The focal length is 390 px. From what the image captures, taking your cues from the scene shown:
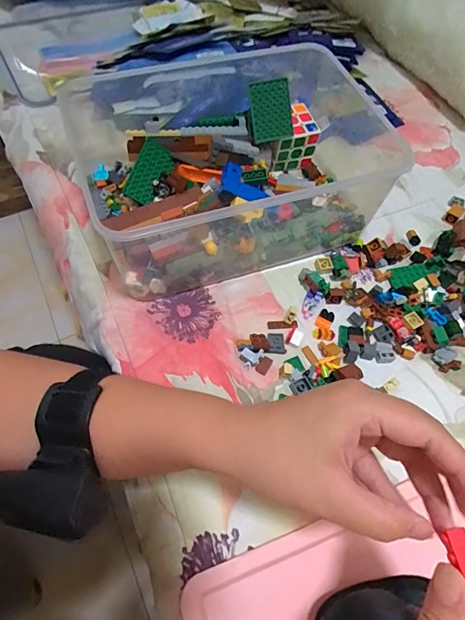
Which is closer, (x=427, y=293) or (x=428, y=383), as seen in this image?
(x=428, y=383)

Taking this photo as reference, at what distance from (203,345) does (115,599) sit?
566mm

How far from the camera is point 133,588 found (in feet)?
2.240

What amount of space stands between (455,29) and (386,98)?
0.375 feet

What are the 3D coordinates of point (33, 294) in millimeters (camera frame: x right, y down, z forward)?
(-506, -40, 998)

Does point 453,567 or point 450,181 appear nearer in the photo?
point 453,567

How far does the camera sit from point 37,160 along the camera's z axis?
0.537 m

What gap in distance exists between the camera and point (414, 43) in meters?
0.589

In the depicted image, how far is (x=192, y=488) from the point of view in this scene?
0.332m

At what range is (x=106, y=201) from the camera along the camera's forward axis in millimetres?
467

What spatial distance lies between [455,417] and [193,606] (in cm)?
27.7

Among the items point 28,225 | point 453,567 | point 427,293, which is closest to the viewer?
point 453,567

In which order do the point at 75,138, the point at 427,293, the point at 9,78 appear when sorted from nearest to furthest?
the point at 427,293 → the point at 75,138 → the point at 9,78

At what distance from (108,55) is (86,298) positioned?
0.442 m

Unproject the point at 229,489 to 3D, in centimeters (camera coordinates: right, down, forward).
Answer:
(-0.3, 15.1, 32.9)

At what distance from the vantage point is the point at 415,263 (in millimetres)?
465

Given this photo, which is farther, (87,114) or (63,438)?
(87,114)

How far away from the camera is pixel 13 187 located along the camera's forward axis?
980 mm

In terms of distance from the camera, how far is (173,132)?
0.471 m

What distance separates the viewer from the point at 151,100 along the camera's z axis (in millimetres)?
524

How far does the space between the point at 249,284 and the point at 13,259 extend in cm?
82.6

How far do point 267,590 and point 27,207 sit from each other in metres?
1.046

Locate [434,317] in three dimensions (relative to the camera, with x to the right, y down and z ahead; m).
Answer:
(0.212, 0.008, 0.411)
